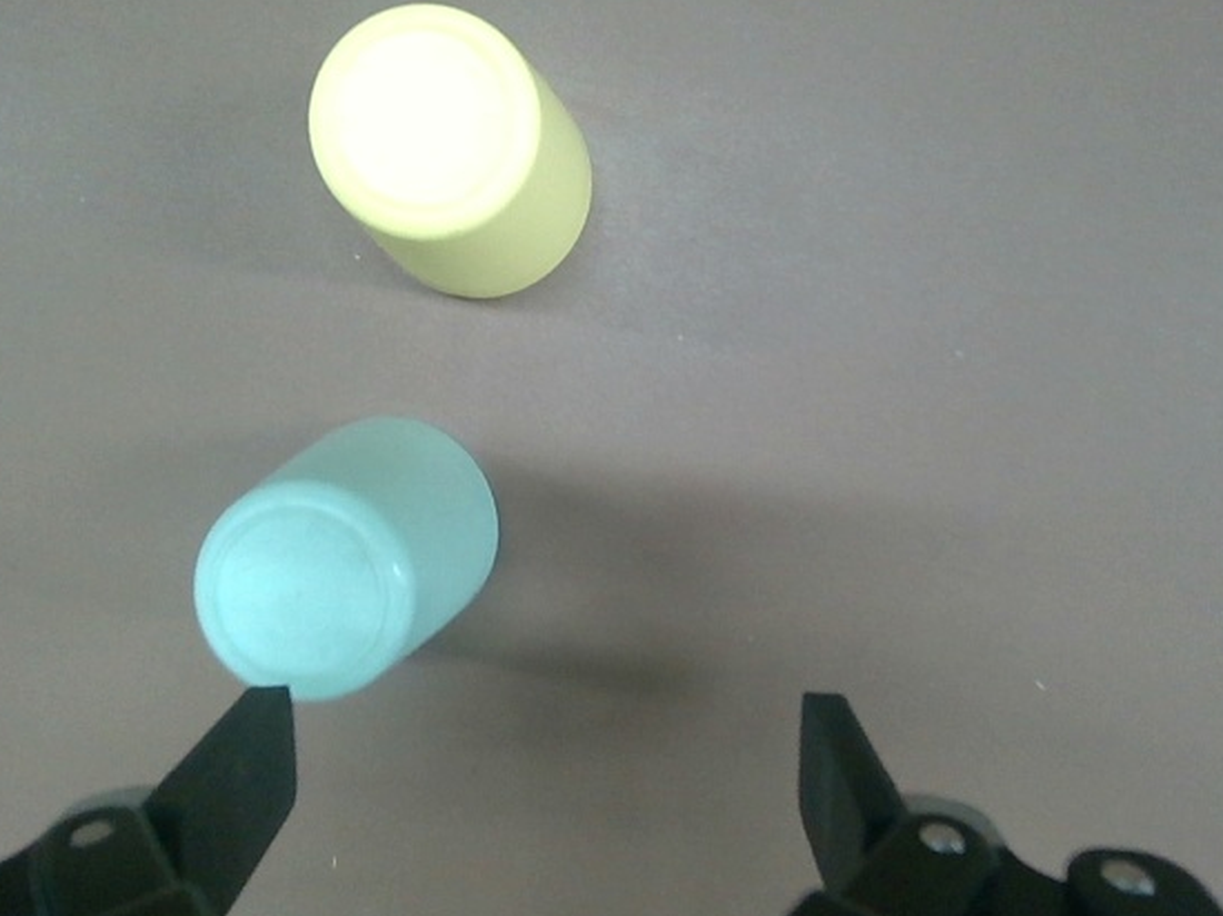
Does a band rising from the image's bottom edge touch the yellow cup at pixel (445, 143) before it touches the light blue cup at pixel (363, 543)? no
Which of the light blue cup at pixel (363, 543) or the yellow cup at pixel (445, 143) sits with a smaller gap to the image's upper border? the yellow cup
